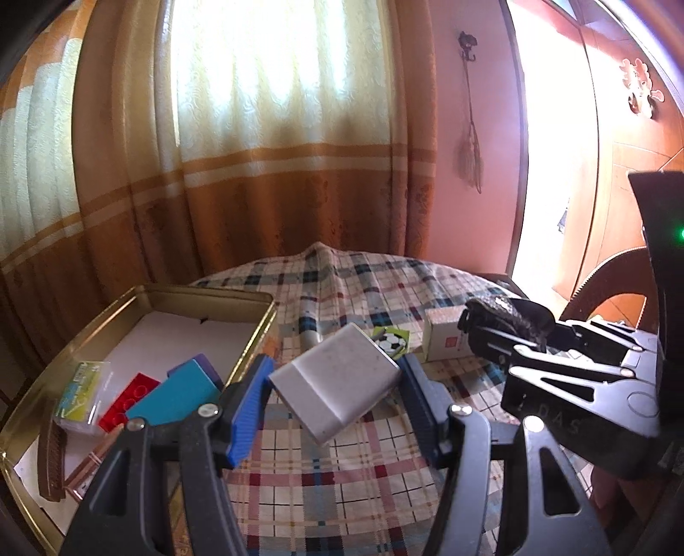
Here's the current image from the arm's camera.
Need depth of the carton seen at column 445, row 338 from the camera. Give it in centimeters. Format: JSON Answer: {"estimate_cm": 20.6}
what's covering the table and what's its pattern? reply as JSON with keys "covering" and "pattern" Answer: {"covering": "cloth", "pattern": "plaid"}
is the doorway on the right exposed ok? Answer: No, the doorway is blown out to white.
Need depth of the cube seen at column 396, row 340 from the camera. Give it in centimeters. Format: JSON Answer: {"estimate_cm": 20.3}
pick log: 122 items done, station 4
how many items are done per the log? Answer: 122 items
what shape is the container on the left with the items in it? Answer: It's rectangular with raised sides.
Estimate how far from the lens the teal block seen at column 175, row 396 is. Give it in centimeters. Format: JSON Answer: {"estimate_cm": 12.9}
